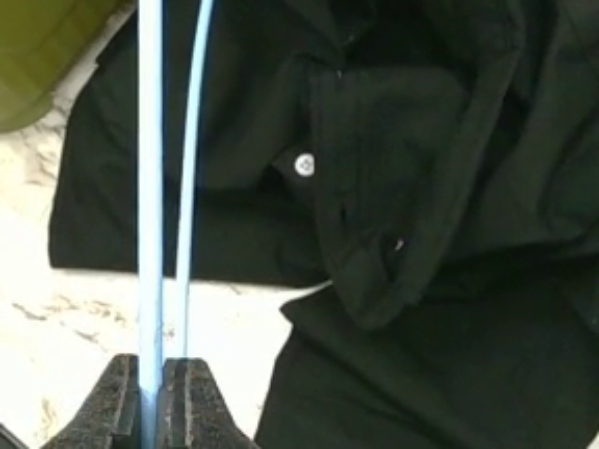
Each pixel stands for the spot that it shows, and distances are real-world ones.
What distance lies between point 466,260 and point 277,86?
13.1 cm

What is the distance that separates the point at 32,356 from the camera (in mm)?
523

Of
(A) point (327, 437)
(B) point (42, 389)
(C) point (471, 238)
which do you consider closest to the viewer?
(C) point (471, 238)

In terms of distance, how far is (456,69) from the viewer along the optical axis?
396mm

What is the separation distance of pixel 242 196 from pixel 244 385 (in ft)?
0.369

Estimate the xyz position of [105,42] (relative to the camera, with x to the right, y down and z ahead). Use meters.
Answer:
(-0.147, -0.137, 0.612)

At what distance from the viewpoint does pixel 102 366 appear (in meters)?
0.509

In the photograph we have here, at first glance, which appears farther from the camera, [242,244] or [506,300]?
[242,244]

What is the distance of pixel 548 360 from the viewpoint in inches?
15.82

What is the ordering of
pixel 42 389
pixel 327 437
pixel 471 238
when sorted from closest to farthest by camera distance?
pixel 471 238 → pixel 327 437 → pixel 42 389

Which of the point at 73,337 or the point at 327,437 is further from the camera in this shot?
the point at 73,337

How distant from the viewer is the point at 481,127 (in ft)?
1.214

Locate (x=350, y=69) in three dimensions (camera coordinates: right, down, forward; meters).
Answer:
(0.024, -0.075, 0.410)

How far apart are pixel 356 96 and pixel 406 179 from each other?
0.156 ft

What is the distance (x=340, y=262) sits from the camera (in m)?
0.412

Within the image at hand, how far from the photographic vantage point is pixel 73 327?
0.525 m

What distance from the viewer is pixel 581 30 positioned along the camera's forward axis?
1.144ft

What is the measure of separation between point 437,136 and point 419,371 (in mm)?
121

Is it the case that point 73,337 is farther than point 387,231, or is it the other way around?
point 73,337

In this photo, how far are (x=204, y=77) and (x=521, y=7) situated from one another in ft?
0.560

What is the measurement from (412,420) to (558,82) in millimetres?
186

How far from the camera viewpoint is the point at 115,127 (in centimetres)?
51.6

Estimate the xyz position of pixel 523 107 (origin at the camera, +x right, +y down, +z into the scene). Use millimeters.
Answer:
(94, -50, 365)
